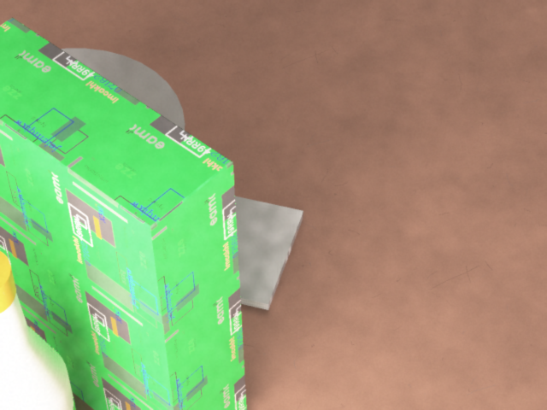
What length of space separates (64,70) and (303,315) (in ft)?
0.880

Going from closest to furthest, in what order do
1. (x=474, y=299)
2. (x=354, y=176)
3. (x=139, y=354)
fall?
(x=139, y=354)
(x=474, y=299)
(x=354, y=176)

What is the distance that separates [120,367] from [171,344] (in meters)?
0.071

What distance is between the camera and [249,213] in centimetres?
97.0

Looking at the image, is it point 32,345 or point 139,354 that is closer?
point 32,345

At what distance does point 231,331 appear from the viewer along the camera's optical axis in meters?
0.785

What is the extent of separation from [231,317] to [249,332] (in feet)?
0.450

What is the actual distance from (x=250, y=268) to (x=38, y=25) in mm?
307

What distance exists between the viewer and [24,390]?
694mm

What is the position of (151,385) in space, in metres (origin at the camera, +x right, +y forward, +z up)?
(-0.068, 0.780, -0.101)

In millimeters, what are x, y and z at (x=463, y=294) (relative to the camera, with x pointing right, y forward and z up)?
(126, 929, -59)

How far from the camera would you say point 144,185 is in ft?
2.227

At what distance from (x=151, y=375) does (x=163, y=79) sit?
0.354 metres

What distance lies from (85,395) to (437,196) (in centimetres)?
28.8

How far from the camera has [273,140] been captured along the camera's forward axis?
3.361 feet

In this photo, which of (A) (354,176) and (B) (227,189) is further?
(A) (354,176)

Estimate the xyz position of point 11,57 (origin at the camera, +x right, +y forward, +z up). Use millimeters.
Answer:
(-139, 740, 78)

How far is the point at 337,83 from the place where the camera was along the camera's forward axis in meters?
1.063

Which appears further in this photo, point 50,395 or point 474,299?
point 474,299

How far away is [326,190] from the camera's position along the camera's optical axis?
991mm

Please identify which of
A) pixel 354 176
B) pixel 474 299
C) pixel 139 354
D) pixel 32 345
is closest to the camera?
pixel 32 345

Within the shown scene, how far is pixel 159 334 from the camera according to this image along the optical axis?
28.72 inches

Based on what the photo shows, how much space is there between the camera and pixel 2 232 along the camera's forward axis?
800 millimetres
